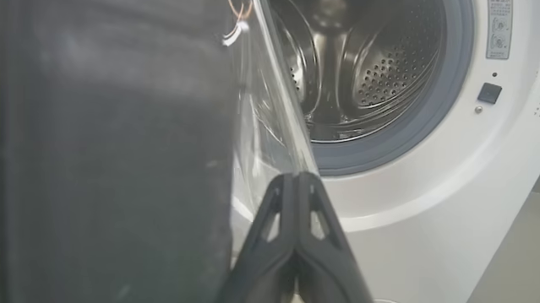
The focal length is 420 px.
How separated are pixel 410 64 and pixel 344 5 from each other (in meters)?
0.10

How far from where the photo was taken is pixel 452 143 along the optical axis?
0.46 m

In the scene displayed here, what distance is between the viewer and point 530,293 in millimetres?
796

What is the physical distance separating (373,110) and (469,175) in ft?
0.43

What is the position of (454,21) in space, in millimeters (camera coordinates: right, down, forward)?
(185, -129, 391)

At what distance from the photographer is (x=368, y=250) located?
536 millimetres

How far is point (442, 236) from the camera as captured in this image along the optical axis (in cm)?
50.8

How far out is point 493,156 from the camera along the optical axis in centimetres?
44.4

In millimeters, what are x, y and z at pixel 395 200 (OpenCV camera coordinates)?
(155, 61, 508)

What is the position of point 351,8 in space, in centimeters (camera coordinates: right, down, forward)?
(8.9, -15.5, 43.5)

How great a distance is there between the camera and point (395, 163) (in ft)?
1.60

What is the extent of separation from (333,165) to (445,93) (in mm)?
154

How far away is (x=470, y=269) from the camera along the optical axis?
1.731 ft

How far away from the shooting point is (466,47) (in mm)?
403

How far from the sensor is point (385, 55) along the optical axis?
451 millimetres
